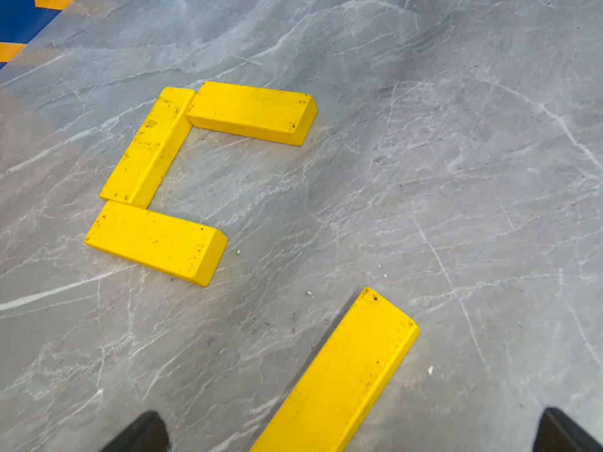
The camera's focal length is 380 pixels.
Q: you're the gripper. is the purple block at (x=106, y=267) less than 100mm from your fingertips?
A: This photo doesn't show any purple block.
